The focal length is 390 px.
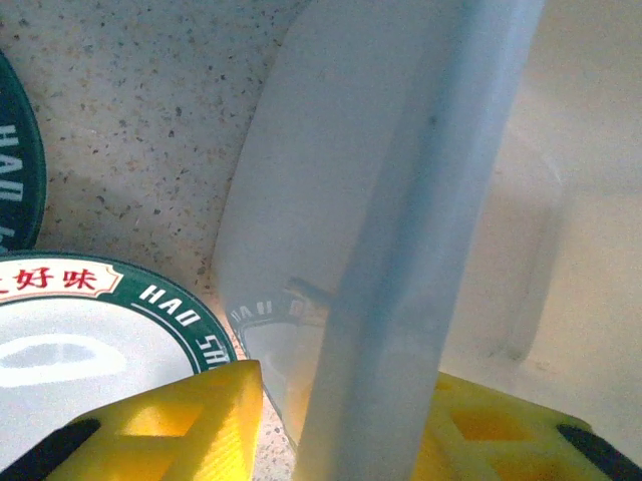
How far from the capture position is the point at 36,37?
164 mm

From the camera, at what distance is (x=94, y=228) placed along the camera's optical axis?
186mm

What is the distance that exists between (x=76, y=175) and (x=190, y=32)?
88mm

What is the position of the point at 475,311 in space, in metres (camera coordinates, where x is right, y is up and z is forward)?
(0.124, -0.057, 0.311)

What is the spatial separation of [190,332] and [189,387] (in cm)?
12.8

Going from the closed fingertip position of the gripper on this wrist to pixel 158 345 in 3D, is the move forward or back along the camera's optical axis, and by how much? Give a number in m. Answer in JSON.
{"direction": "forward", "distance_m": 0.104}

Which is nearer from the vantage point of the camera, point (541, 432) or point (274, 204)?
point (541, 432)

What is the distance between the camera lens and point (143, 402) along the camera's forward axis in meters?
0.070

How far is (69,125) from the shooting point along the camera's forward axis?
0.572ft

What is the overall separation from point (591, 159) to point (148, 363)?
347mm

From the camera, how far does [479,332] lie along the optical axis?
1.043 ft

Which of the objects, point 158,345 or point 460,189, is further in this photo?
point 158,345

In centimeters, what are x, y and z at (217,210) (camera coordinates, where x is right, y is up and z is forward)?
(-5.6, 1.6, 21.1)

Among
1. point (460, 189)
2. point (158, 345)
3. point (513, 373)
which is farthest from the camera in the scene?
point (513, 373)

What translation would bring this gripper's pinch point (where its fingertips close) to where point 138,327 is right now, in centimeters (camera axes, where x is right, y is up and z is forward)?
(-9.0, -0.8, 9.6)

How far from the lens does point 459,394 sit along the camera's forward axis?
7.3 centimetres

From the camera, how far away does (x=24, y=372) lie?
18.1 cm

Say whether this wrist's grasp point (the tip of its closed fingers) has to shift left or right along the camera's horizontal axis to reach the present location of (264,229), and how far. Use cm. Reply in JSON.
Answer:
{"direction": "left", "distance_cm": 2.7}

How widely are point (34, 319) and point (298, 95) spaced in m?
0.154

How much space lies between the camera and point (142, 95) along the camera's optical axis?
0.186 metres

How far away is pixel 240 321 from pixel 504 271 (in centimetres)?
22.7

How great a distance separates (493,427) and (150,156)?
0.604 ft

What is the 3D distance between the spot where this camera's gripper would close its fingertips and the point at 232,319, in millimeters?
116

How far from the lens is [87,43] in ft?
0.567

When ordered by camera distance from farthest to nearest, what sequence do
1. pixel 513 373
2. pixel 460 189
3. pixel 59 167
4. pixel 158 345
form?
pixel 513 373 > pixel 158 345 > pixel 59 167 > pixel 460 189

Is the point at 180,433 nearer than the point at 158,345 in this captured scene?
Yes

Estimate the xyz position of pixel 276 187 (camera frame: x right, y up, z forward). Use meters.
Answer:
(-0.020, 0.024, 0.177)
